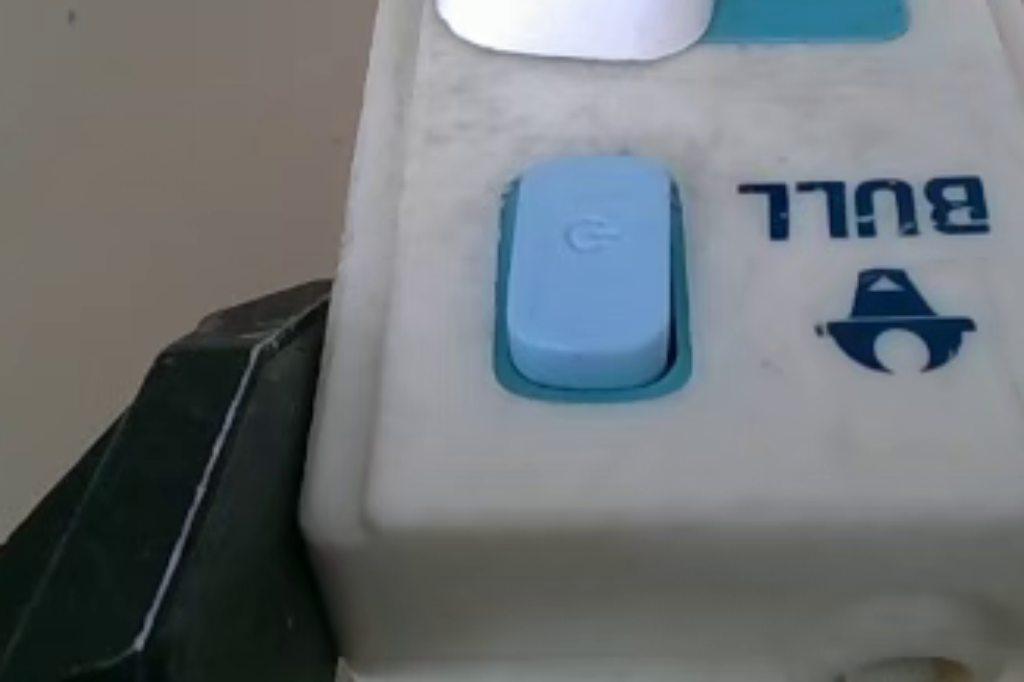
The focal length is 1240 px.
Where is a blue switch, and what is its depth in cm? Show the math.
Pixel: (577, 276)
Edges: (499, 276), (681, 276)
Apparent span = 681 - 499 = 182 px
Physical span ~ 1.2 cm
Depth = focal length * physical span / apparent span = 1240 * 1.2 / 182 = 8.2 cm
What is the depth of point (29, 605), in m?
0.061
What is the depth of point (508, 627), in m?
0.080
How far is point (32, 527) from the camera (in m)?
0.066
